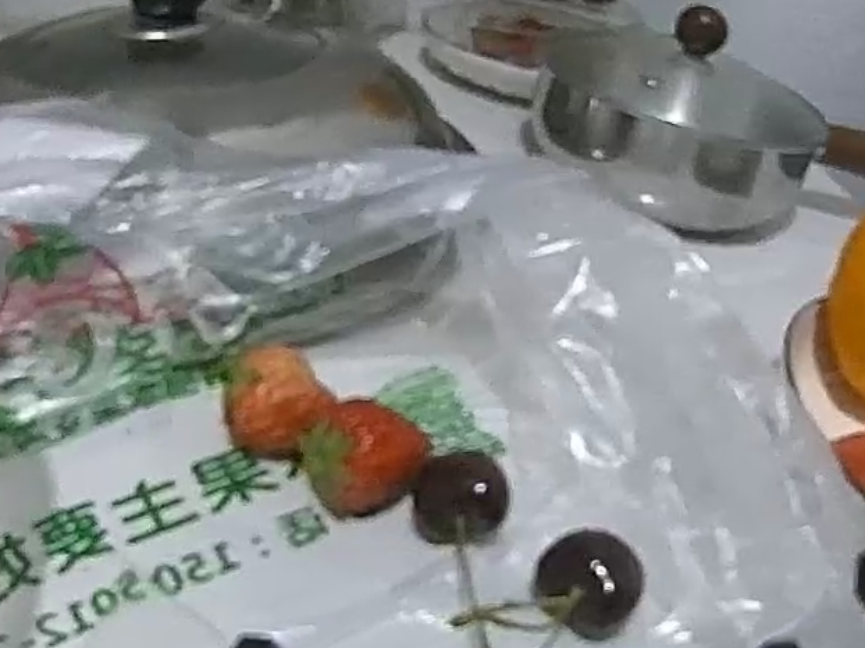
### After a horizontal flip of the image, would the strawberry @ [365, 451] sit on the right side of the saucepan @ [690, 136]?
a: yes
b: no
a

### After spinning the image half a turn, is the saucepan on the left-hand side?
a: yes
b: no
a

